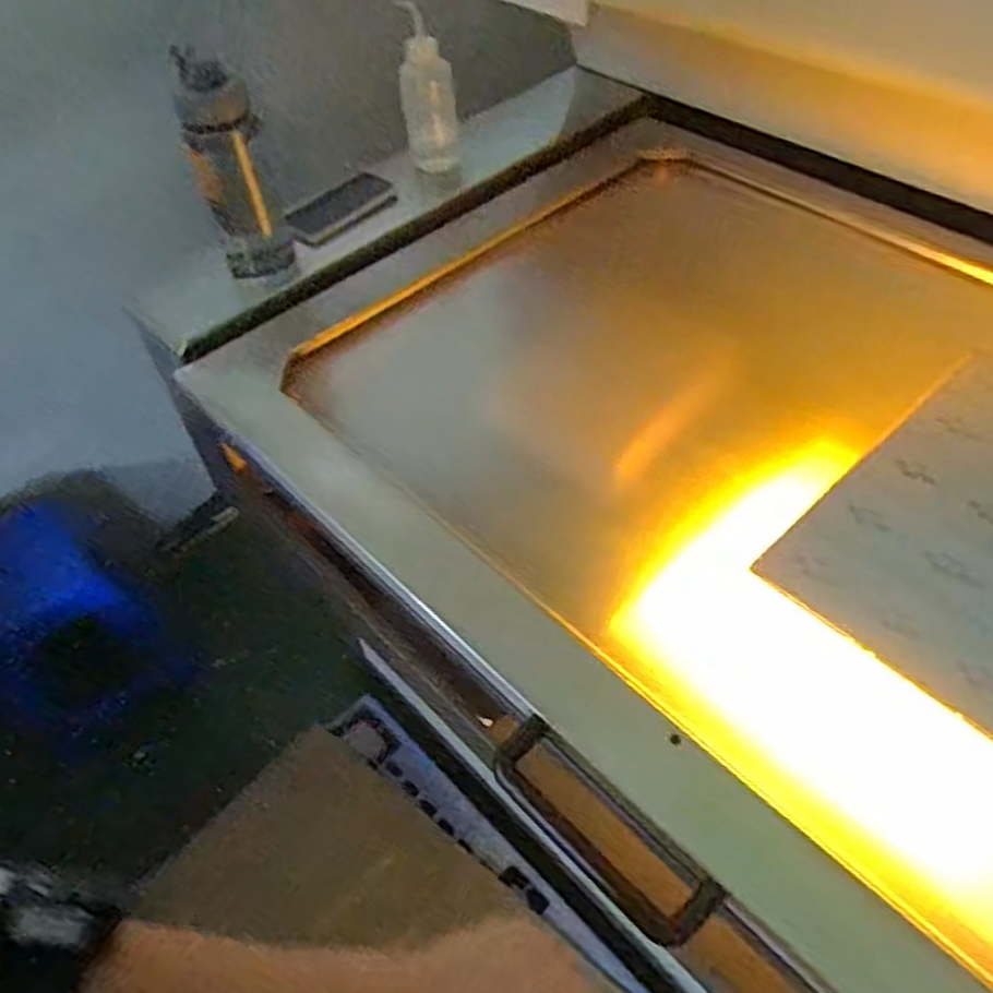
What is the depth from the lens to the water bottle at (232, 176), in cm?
96.9
